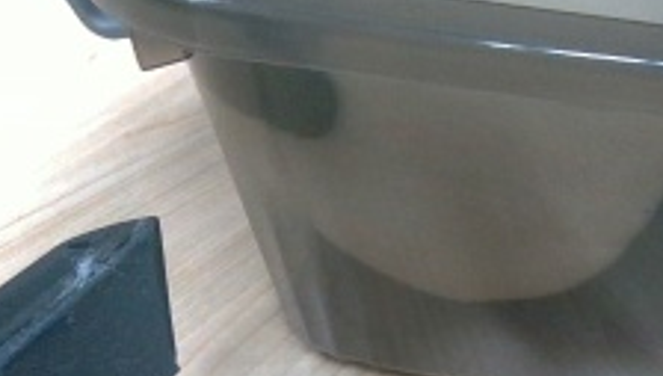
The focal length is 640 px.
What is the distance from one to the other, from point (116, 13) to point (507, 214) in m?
0.08

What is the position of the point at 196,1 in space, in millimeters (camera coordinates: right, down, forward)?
(-19, -26, 97)

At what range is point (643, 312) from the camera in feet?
0.47

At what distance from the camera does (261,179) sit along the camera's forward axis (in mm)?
149

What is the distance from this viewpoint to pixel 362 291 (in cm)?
16.5

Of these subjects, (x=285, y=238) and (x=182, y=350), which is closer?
(x=285, y=238)

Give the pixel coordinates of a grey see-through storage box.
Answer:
(457, 193)

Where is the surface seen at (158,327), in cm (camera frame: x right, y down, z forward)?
(-2.3, 1.8, 8.8)

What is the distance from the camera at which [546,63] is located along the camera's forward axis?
8.5 cm

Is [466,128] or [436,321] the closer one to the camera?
[466,128]

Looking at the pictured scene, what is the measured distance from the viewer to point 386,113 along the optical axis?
0.12m

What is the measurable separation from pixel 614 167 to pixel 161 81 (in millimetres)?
226

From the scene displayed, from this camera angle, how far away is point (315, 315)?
7.06 inches

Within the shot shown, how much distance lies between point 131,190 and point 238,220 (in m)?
0.04

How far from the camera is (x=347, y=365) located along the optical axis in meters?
0.19

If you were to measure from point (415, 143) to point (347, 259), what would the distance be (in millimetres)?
42

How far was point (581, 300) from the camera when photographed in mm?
146

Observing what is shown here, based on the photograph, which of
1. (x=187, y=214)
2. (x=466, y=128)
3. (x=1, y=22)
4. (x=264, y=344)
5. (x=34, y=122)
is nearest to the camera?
(x=466, y=128)
